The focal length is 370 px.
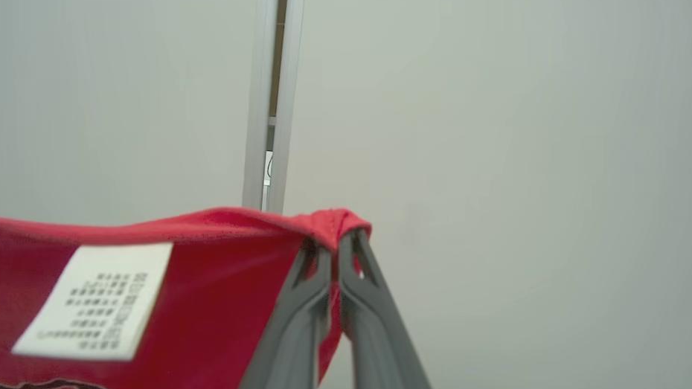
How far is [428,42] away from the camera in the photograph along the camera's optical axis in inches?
25.75

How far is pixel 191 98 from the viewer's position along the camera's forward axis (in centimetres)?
68.3

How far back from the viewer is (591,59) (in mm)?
647

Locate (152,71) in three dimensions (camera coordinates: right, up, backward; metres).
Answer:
(-0.370, 0.235, -0.680)

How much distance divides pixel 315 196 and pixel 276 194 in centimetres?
7.5

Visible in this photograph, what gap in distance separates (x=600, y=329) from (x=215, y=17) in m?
0.92

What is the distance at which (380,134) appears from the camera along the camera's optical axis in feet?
2.21

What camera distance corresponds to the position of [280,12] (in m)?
0.67

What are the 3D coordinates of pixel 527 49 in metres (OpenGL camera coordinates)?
(0.308, 0.248, -0.649)

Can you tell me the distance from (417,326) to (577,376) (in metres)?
0.32

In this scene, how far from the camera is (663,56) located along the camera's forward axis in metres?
0.64

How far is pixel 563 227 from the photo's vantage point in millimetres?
680

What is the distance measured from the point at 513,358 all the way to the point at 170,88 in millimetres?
833

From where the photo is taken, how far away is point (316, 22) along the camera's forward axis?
25.91 inches
